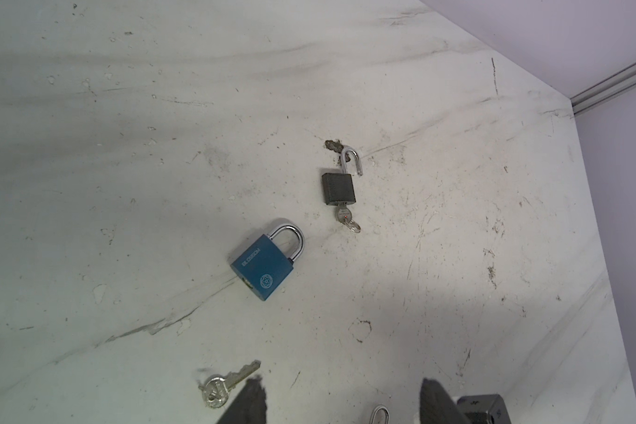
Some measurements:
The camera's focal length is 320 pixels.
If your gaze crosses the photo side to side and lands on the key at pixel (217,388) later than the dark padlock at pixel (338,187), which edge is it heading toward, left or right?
left
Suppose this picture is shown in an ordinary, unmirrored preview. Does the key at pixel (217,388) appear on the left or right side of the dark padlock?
left
